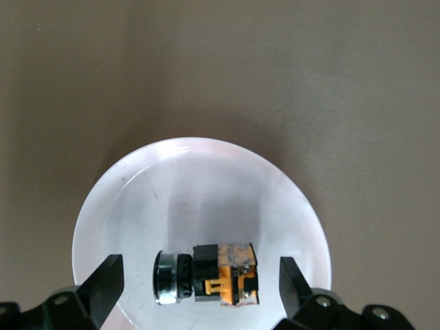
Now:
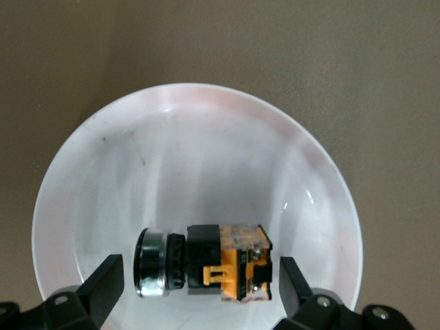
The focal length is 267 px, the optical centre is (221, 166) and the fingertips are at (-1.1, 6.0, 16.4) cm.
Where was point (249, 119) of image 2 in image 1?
[236, 161]
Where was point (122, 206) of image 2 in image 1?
[140, 231]
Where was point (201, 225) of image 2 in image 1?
[204, 245]
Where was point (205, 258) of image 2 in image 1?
[206, 273]
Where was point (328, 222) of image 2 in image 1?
[304, 239]
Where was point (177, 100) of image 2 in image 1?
[180, 148]
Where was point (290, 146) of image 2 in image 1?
[270, 182]
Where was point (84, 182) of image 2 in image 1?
[110, 213]
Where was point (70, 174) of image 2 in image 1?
[99, 209]
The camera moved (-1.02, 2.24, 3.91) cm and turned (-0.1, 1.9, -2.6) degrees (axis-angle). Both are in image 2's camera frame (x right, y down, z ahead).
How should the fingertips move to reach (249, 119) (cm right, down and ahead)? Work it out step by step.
Same point in image 1: (236, 161)
Lens distortion: small
Corrected for the turn = (236, 161) rotated by (0.1, -1.9, 2.6) degrees = (227, 161)
Disparity in y = 161 - 119 = 42 px
Pixels from centre = 161 - 166 = -5 px
Depth = (focal length * move down - pixels from centre * move ahead) / disparity = (267 * 2.24 - (-5) * 3.91) / 42 = (598.08 - (-19.55)) / 42 = 617.63 / 42 = 14.7 cm
Right of the camera = (x - centre x) * depth / focal length = (249 - 221) * 14.7 / 267 = 1.5 cm
Down from the camera = (y - centre y) * depth / focal length = (119 - 166) * 14.7 / 267 = -2.6 cm
From the fingertips = (right, down, depth) - fingertips = (1.5, -2.6, 14.7) - (-1.1, 6.0, 16.4) = (2.6, -8.6, -1.7) cm
Would closing now pinch that exact spot? no
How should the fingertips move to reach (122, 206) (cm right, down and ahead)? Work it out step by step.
Same point in image 1: (140, 231)
Lens distortion: small
Corrected for the turn = (140, 231) rotated by (0.1, -1.9, 2.6) degrees = (127, 227)
Disparity in y = 227 - 206 = 21 px
Pixels from centre = 227 - 166 = 61 px
Depth = (focal length * move down - pixels from centre * move ahead) / disparity = (267 * 2.24 - 61 * 3.91) / 21 = (598.08 - 238.51) / 21 = 359.57 / 21 = 17.1 cm
Right of the camera = (x - centre x) * depth / focal length = (122 - 221) * 17.1 / 267 = -6.3 cm
Down from the camera = (y - centre y) * depth / focal length = (206 - 166) * 17.1 / 267 = 2.6 cm
From the fingertips = (right, down, depth) - fingertips = (-6.3, 2.6, 17.1) - (-1.1, 6.0, 16.4) = (-5.2, -3.4, 0.7) cm
Would closing now pinch that exact spot? no
